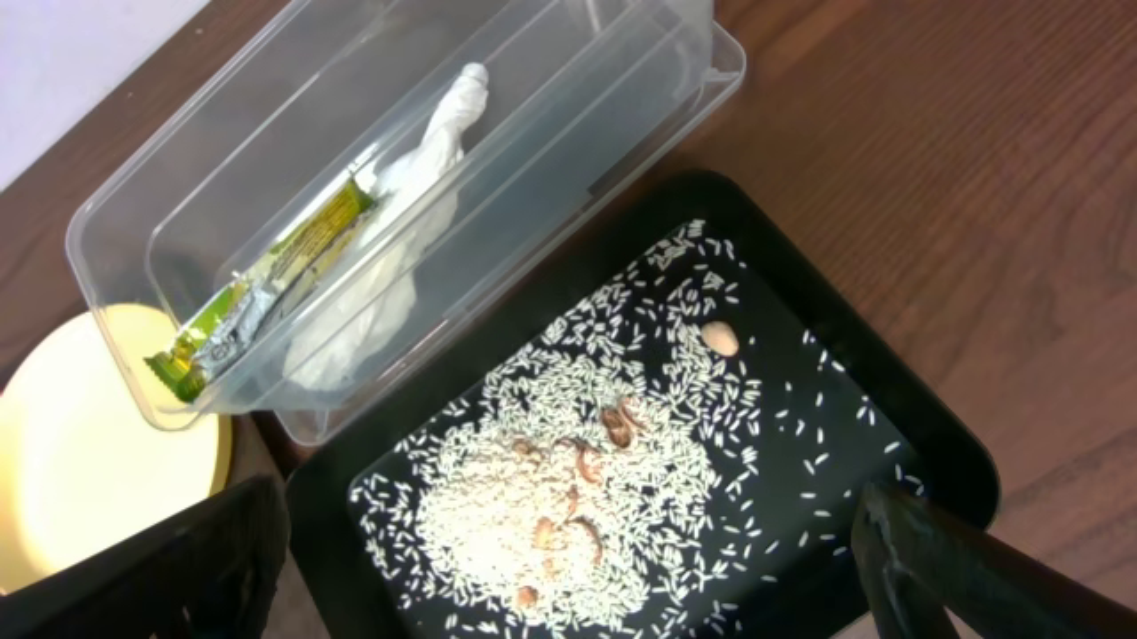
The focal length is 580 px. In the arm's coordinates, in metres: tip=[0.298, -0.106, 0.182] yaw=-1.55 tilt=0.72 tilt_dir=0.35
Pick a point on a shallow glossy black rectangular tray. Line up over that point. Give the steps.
Shallow glossy black rectangular tray: at (803, 606)
Where the gripper would land: (672, 485)
Offset right in the picture ≈ 0.054 m
Offset up in the picture ≈ -0.049 m
Picture right, in the arm's axes = (cos(yaw), sin(yaw)) = (cos(-1.55), sin(-1.55)) = (0.021, -1.000)
Picture up, in the arm's axes = (-sin(yaw), cos(yaw)) = (1.000, 0.021)
Move = offset right × picture right + offset up × picture up = 0.054 × (0.021, -1.000) + (-0.049) × (1.000, 0.021) = (-0.048, -0.055) m
Target = tip + move = (0.298, -0.106) + (-0.048, -0.055) = (0.250, -0.161) m
Length of the move = √((-0.048)² + (-0.055)²) = 0.073 m
Lined up before moving (within 0.02 m)? 0.073 ≥ 0.02, so no
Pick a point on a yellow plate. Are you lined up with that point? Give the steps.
Yellow plate: at (100, 473)
Where the gripper would land: (672, 485)
Offset right in the picture ≈ -0.352 m
Offset up in the picture ≈ 0.000 m
Picture right, in the arm's axes = (cos(yaw), sin(yaw)) = (cos(-1.55), sin(-1.55)) = (0.021, -1.000)
Picture up, in the arm's axes = (-sin(yaw), cos(yaw)) = (1.000, 0.021)
Move = offset right × picture right + offset up × picture up = -0.352 × (0.021, -1.000) + 0.000 × (1.000, 0.021) = (-0.007, 0.352) m
Target = tip + move = (0.298, -0.106) + (-0.007, 0.352) = (0.291, 0.246) m
Length of the move = √((-0.007)² + 0.352²) = 0.352 m
Lined up (within 0.02 m)? 0.352 ≥ 0.02, so no
